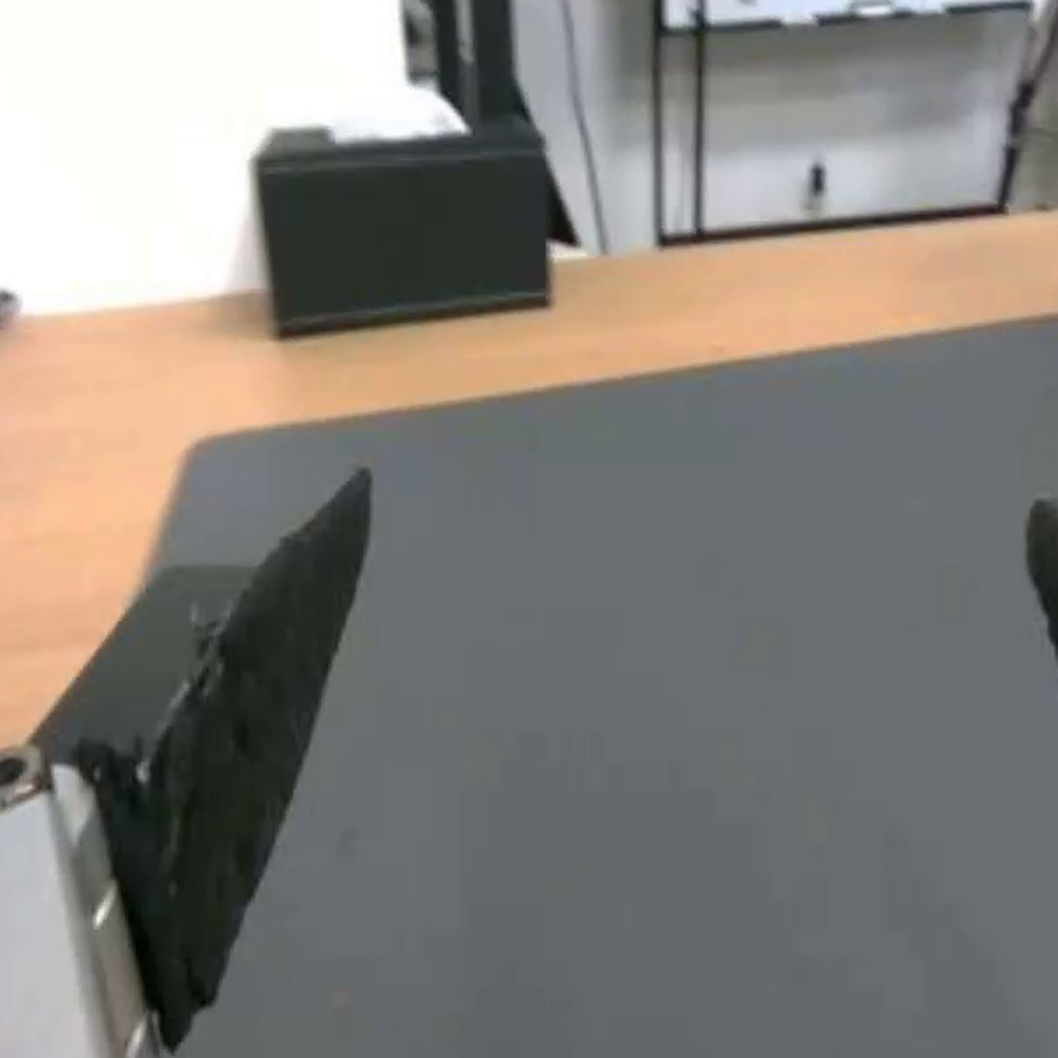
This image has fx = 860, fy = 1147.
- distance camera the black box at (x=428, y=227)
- approx. 24.1 inches
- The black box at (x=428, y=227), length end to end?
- approx. 7.7 inches
